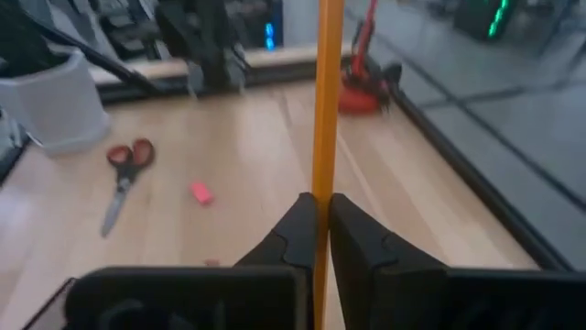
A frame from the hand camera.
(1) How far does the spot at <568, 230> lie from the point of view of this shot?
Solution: 141 cm
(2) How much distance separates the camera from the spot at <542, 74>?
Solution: 257 cm
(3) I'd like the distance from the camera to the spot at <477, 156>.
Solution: 180 cm
